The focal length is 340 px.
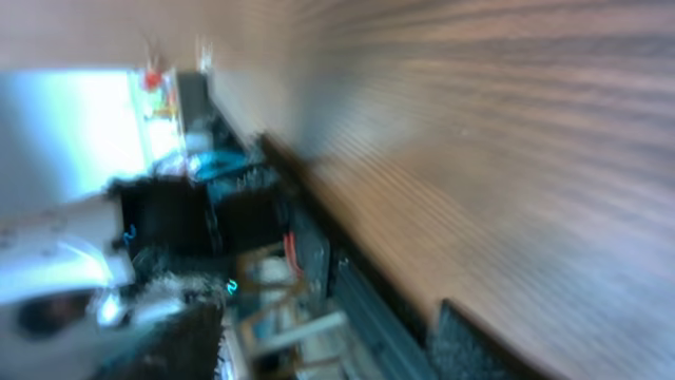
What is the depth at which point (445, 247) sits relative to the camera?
0.187 metres

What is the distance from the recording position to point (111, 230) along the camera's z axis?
9.87 inches

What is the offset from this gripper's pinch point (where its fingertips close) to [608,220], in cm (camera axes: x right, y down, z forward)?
(9.3, -2.4, 2.1)

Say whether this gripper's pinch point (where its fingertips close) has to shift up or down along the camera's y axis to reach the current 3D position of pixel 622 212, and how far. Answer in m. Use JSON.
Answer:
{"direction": "up", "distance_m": 0.027}

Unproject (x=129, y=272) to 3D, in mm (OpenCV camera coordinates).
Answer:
(-164, 68, 272)

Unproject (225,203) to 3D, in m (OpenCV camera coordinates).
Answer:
(-0.100, 0.014, 0.312)

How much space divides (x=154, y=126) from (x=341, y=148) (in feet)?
12.408

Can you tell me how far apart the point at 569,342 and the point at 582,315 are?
0.015 metres

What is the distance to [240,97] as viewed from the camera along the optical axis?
0.527 m

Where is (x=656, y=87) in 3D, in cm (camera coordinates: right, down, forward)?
(9.4, -3.0, 9.9)

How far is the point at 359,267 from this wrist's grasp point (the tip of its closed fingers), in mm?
164

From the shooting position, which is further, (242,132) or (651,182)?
(242,132)

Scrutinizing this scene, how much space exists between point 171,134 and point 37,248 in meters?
3.729

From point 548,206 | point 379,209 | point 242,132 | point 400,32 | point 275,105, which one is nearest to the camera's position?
point 548,206

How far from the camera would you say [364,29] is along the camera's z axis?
0.718 ft

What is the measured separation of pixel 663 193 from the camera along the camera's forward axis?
0.334 feet

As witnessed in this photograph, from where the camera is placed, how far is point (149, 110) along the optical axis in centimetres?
339.7

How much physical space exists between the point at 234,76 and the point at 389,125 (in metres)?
0.408

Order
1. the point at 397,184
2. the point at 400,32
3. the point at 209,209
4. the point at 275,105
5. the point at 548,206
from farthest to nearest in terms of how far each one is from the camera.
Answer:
1. the point at 275,105
2. the point at 209,209
3. the point at 397,184
4. the point at 400,32
5. the point at 548,206

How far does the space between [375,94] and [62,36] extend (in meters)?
0.711

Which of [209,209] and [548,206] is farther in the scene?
[209,209]

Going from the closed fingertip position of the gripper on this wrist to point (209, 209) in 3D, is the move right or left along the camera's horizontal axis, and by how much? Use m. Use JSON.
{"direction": "left", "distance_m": 0.113}

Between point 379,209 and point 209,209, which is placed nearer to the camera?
point 379,209

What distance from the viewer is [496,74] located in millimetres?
143

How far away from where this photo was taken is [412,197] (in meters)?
0.205

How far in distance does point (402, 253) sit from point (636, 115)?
5.67 inches

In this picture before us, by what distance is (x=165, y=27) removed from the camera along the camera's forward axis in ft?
2.290
